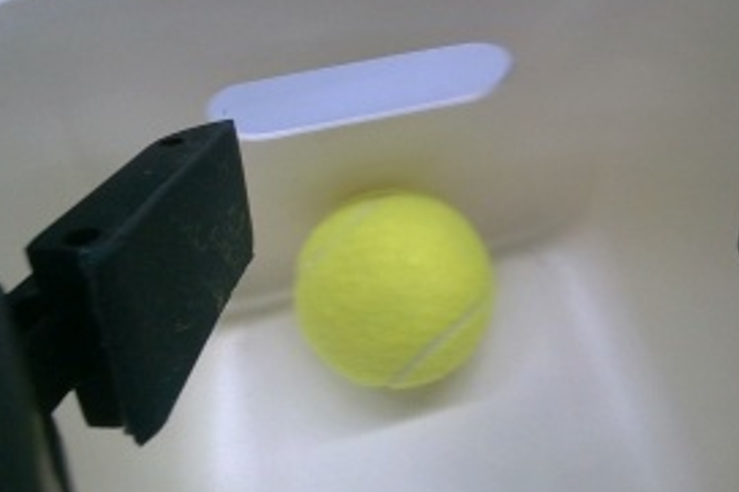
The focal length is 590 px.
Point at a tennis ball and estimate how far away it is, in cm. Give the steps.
Position in the image: (392, 270)
Edge pixels: (294, 289), (493, 289)
Span in pixels = 493 - 294 = 199 px
Physical span ≈ 6.2 cm
Distance = focal length * physical span / span in pixels = 590 * 6.2 / 199 = 18.4 cm
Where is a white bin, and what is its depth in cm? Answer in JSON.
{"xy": [647, 409], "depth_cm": 21.5}
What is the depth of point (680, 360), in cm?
20.2
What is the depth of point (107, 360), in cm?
6.7
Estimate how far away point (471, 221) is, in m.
0.23
